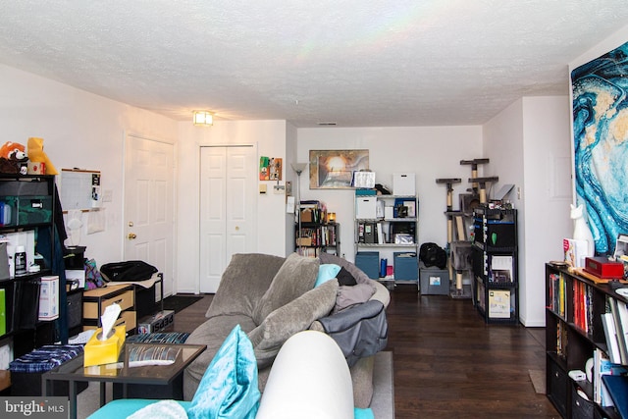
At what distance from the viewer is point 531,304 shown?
4371 millimetres

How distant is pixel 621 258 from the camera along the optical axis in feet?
7.28

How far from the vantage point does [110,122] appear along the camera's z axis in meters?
4.46

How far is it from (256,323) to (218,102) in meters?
2.72

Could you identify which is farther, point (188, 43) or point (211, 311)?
point (211, 311)

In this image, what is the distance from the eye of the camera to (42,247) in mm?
3250

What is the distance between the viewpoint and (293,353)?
5.00 feet

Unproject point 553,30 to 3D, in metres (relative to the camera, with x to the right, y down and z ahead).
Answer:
(1.60, -1.19, 2.61)

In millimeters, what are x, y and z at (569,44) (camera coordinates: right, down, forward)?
(1854, -1195, 2846)

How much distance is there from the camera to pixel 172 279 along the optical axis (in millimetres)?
5766

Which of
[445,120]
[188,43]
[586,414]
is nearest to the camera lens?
[586,414]

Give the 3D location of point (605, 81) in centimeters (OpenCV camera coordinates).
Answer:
(203, -89, 273)

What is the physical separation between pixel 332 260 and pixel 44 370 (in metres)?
2.22

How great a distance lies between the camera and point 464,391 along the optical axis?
2938mm

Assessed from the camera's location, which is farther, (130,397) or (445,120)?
(445,120)

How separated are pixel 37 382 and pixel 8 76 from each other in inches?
96.6

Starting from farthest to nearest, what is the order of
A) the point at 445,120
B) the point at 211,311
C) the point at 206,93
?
the point at 445,120
the point at 206,93
the point at 211,311

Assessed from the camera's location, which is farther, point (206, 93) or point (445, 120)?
point (445, 120)

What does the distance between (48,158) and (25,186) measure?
1.97 ft

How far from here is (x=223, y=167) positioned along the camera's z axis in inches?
231

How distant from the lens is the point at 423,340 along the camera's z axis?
3.97 meters

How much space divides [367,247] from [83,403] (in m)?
4.47

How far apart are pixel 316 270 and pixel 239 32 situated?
176 centimetres
